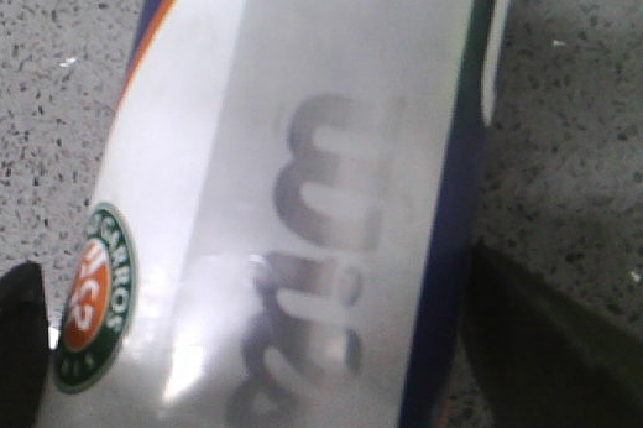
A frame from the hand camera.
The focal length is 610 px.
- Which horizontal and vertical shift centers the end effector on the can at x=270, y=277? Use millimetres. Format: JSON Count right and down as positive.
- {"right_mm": 1, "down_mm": -19}
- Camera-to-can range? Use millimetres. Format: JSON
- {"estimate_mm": 90}
